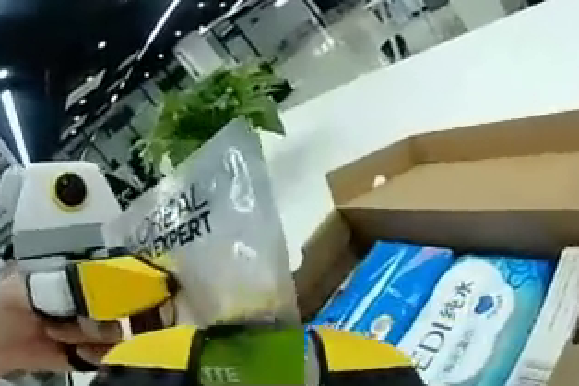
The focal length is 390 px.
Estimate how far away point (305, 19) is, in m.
5.436
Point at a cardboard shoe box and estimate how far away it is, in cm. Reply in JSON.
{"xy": [524, 185], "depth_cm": 27.7}
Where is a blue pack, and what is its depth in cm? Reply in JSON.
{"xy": [386, 290], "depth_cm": 30.4}
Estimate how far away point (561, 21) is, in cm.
52.5
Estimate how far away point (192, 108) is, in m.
0.841
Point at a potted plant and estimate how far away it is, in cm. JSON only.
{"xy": [229, 93], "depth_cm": 85.0}
